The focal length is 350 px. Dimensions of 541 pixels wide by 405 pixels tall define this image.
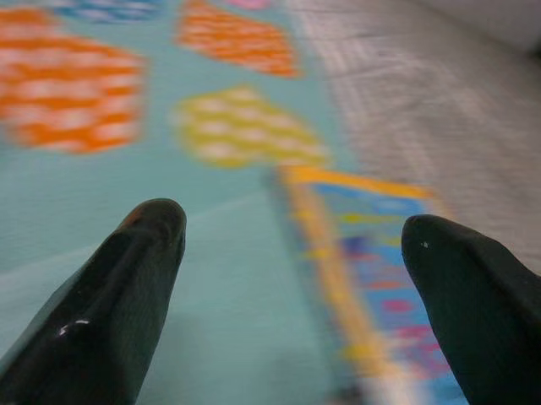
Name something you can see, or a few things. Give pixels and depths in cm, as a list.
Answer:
- book [373, 253]: 22.8 cm

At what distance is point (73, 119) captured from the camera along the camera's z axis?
8.66 inches

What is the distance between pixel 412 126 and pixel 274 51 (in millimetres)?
198

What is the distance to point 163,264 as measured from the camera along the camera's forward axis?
3.13 inches

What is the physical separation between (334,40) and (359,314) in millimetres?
494

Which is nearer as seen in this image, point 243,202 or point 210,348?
point 210,348

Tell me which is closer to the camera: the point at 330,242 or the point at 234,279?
the point at 234,279

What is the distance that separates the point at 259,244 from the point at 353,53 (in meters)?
0.455

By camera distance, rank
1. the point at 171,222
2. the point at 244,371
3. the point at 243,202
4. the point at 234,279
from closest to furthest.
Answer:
the point at 171,222
the point at 244,371
the point at 234,279
the point at 243,202

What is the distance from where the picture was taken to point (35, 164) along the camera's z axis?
0.188m

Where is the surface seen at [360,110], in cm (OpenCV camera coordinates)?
(10.2, -10.9, 40.6)

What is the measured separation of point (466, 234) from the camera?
0.258ft

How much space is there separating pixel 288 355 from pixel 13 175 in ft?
0.547

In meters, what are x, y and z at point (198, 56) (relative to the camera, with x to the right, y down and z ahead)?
(-0.075, -0.145, 0.338)

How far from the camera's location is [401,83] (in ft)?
1.761

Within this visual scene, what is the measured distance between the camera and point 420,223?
3.70 inches

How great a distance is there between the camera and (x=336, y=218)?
0.784 feet

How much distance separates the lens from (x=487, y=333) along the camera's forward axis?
6.6 cm
